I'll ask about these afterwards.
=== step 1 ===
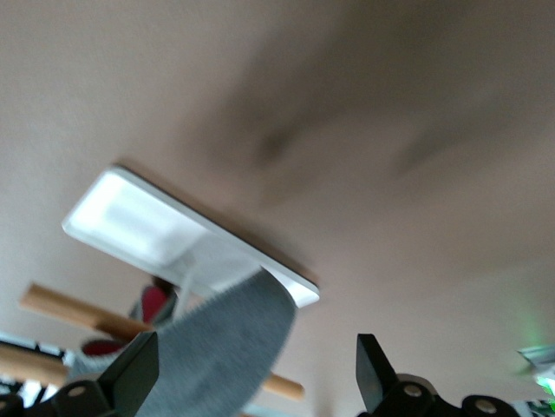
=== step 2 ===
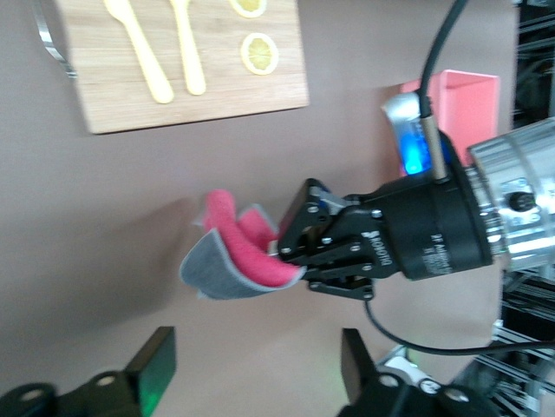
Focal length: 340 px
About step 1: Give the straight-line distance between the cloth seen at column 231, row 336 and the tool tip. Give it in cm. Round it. 10 centimeters
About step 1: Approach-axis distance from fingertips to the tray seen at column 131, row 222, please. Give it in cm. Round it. 14 centimeters
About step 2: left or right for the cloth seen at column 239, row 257 left
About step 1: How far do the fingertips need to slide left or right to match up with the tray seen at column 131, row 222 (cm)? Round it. 12 centimeters to the left
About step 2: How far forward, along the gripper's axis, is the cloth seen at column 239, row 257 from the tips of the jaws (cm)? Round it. 15 centimeters
